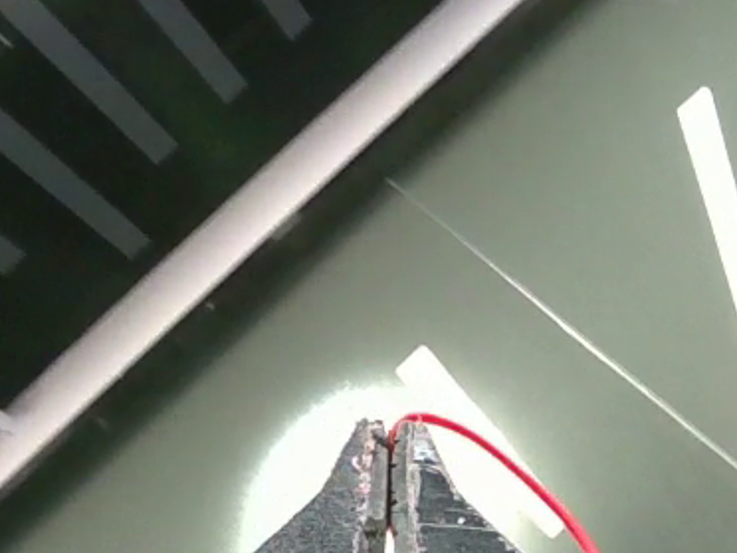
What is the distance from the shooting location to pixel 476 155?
4.551ft

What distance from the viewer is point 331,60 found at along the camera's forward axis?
1.489 metres

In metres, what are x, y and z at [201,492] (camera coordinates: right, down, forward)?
(-0.261, 0.337, 1.323)

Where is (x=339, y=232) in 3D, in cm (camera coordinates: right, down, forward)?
(-4.6, -7.0, 141.7)

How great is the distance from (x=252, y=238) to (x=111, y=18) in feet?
1.293

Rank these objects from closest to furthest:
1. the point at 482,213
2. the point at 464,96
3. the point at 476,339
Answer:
the point at 476,339
the point at 482,213
the point at 464,96

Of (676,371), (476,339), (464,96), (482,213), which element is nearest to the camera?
(676,371)

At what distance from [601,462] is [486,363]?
0.221 metres

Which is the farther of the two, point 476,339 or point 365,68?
point 365,68

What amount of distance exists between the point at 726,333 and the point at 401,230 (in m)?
0.520

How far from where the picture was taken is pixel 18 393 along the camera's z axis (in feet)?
4.938

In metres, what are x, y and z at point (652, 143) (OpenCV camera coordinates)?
(0.416, -0.193, 1.254)

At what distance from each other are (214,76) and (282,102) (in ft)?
0.449

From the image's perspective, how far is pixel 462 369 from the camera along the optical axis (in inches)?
47.68

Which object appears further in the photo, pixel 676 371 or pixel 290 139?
pixel 290 139

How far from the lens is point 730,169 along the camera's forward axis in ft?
3.865

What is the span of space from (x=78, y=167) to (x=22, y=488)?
1.786 feet

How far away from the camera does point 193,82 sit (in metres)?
1.402

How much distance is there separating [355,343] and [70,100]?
567 millimetres

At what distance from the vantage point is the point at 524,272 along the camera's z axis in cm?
123.8

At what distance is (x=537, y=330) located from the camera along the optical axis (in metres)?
1.183

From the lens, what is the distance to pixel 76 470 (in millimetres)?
1410

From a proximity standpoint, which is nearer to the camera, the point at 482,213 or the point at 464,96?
the point at 482,213
